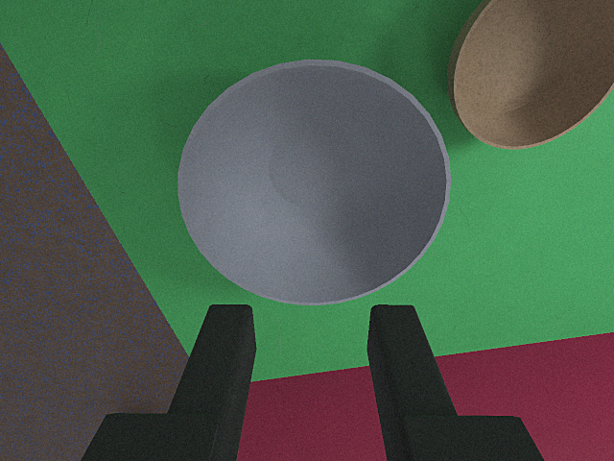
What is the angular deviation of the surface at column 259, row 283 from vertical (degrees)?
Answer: 9°
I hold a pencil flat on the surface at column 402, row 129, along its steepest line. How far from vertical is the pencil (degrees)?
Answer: 31°
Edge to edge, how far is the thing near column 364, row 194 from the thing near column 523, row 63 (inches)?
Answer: 1 inch
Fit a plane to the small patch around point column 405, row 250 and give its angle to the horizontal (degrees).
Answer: 77°
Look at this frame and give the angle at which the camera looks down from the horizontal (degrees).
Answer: 58°
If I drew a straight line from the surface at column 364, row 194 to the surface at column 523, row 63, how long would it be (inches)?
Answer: 6 inches
